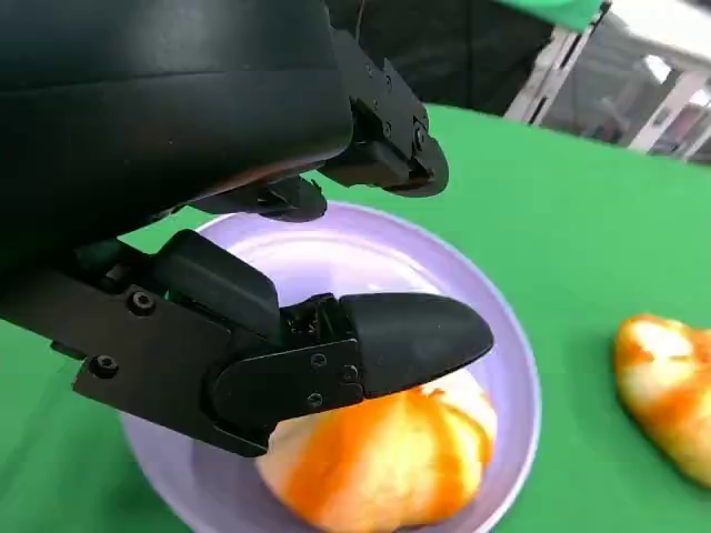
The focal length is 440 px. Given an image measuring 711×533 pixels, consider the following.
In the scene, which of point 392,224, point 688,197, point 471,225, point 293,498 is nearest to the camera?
point 293,498

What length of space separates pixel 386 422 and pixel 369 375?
6.2cm

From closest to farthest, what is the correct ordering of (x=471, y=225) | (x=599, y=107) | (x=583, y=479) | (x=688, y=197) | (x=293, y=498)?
(x=293, y=498), (x=583, y=479), (x=471, y=225), (x=688, y=197), (x=599, y=107)

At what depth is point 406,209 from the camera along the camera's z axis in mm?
330

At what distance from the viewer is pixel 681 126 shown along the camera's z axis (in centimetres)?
179.3

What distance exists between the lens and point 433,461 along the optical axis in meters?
0.161

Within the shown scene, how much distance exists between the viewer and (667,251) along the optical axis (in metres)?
0.381

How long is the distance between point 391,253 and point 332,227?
0.040 meters

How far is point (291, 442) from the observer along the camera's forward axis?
6.24 inches

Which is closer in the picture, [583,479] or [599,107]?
[583,479]

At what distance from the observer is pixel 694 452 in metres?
0.215

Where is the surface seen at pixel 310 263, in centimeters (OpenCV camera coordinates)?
(-3.0, -0.3, 26.1)

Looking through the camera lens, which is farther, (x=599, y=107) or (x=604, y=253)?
(x=599, y=107)

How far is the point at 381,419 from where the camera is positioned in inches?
6.32

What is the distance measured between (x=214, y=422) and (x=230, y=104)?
71 mm

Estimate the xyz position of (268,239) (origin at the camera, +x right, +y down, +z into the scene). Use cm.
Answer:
(-5.5, -1.7, 25.8)

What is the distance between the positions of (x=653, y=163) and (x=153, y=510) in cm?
59.1

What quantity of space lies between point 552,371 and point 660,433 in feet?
0.196

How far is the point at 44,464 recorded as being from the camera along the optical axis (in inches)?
6.46

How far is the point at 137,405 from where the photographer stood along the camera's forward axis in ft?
0.296

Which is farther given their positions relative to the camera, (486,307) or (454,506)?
(486,307)

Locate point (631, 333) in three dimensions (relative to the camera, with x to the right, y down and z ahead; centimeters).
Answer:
(16.0, 3.9, 25.6)

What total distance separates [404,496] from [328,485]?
0.092 feet
